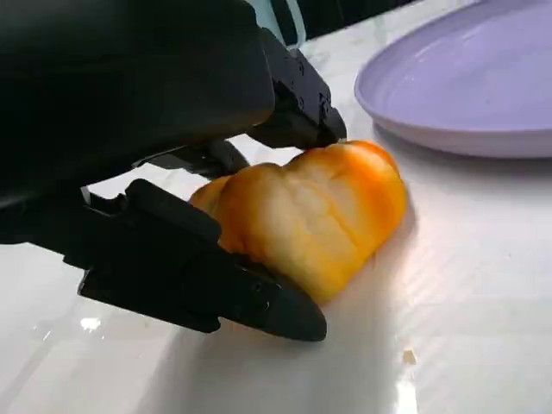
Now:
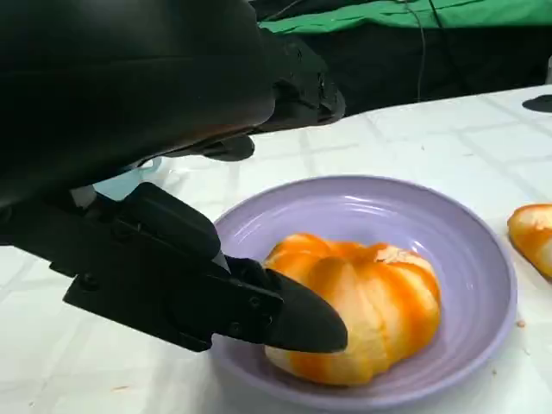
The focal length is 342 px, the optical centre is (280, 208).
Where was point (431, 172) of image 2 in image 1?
out of view
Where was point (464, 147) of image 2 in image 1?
out of view
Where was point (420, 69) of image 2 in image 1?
out of view
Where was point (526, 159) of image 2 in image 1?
out of view
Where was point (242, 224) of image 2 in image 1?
[411, 56]
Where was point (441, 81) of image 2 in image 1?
out of view
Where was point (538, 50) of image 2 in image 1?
out of view
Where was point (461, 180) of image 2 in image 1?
out of view
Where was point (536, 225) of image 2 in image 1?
out of view
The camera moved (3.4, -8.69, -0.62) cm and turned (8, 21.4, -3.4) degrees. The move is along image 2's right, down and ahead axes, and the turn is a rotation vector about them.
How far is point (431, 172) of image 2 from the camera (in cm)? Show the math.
Match in image 1: out of view, so can't triangulate
Depth by eye: about 33.5 cm
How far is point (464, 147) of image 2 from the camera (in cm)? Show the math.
Match in image 1: out of view, so can't triangulate
Depth by eye: about 36.6 cm
